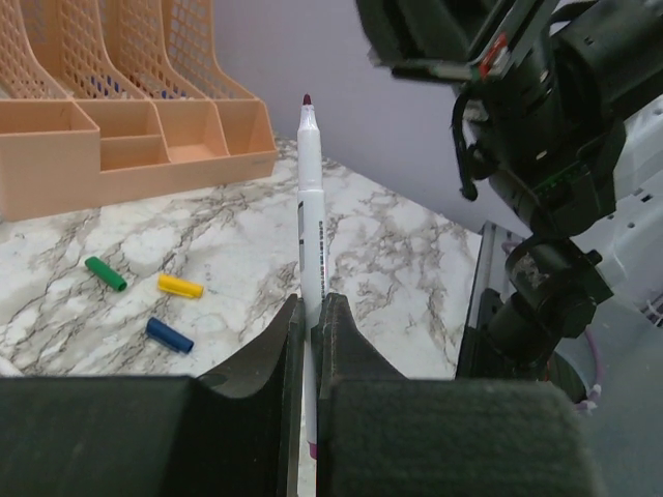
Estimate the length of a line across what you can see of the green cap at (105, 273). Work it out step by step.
True size ≈ 4.4 cm
Endpoints: (88, 258), (125, 289)
Size in the image = √((125 - 88)² + (289 - 258)²) = 48 px
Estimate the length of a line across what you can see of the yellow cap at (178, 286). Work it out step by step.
True size ≈ 4.1 cm
Endpoints: (157, 281), (202, 293)
Size in the image = √((202 - 157)² + (293 - 281)²) = 47 px
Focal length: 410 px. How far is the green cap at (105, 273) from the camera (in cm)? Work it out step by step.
Distance from the camera = focal length × true size / size in the image = 410 × 4.4 / 48 = 37.6 cm
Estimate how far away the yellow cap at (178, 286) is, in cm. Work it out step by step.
Distance from the camera = focal length × true size / size in the image = 410 × 4.1 / 47 = 35.8 cm
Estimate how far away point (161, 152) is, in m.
0.468
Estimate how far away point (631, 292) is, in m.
0.647
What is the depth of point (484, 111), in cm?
23.6
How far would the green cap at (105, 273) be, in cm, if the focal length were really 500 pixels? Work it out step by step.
Distance from the camera = focal length × true size / size in the image = 500 × 4.4 / 48 = 45.8 cm
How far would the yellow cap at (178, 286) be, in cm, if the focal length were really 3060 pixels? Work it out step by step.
Distance from the camera = focal length × true size / size in the image = 3060 × 4.1 / 47 = 266.9 cm
